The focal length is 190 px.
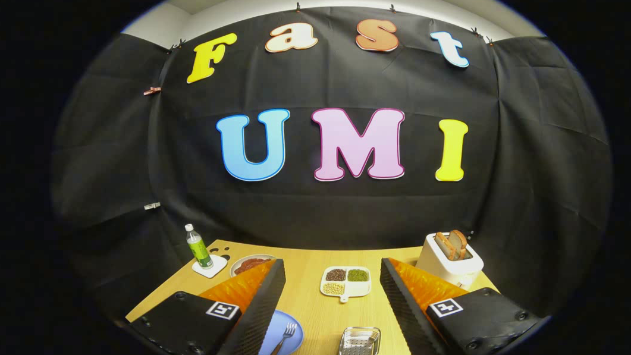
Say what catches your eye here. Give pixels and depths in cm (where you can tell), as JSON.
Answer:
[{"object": "blue plate", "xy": [283, 319], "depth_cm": 37.8}, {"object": "wire holder", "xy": [358, 345]}, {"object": "green-labelled bottle", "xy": [198, 248], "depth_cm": 60.8}, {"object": "wooden table", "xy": [317, 315], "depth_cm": 40.6}, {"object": "white divided dish", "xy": [345, 282], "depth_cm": 53.1}, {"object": "white toaster", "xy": [434, 263], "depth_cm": 39.1}]

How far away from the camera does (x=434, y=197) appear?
72.3 centimetres

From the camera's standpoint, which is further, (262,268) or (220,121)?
(220,121)

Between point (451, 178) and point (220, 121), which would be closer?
point (451, 178)

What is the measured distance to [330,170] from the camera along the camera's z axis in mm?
762

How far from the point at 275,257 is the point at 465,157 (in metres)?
0.96

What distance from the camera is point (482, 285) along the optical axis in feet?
1.17

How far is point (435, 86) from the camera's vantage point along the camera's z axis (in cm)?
64.1

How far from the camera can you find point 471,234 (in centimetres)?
73.0

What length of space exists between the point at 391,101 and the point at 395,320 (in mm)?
860

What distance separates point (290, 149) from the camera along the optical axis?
77.2 centimetres

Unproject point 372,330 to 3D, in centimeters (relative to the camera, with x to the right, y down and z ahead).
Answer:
(12.7, 43.1, 31.7)

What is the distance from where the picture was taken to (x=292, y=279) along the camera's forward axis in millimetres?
591

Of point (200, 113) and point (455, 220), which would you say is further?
point (200, 113)

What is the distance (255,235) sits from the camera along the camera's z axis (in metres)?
0.87

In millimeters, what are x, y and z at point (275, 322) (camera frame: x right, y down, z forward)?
(-121, 437, 370)

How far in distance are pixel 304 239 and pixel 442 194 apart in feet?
2.15

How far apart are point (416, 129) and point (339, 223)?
0.55 meters
